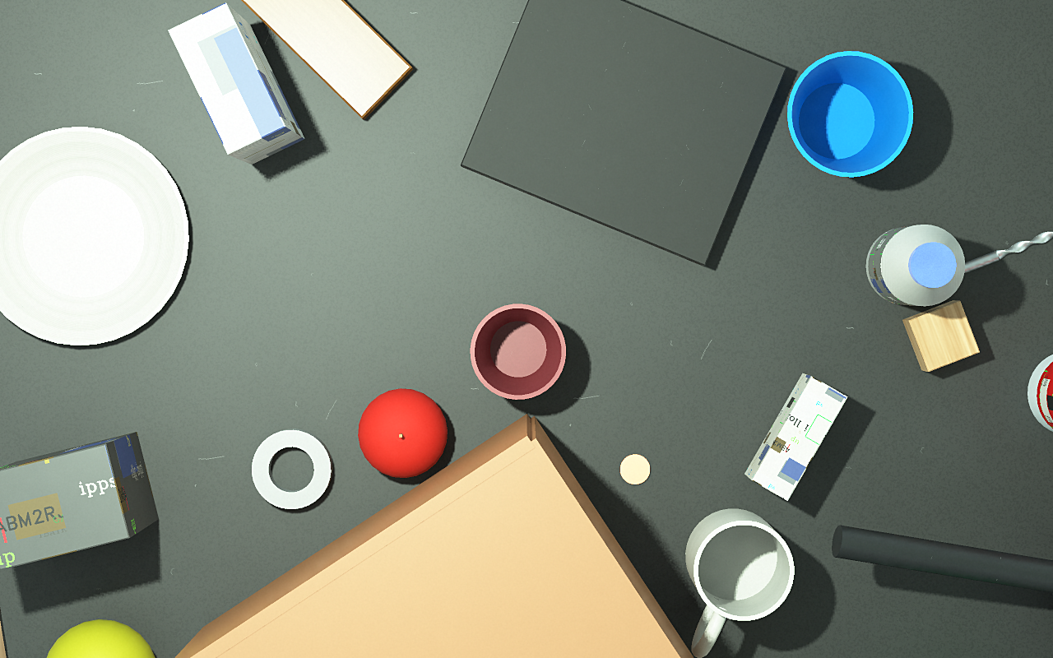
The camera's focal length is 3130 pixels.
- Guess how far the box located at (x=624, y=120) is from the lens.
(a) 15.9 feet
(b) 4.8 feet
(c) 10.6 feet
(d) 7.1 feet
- (d)
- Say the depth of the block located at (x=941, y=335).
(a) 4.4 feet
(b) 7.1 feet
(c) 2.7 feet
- (b)
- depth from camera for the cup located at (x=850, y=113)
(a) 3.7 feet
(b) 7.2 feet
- (b)
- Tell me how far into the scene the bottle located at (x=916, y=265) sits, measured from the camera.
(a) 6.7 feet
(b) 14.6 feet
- (a)
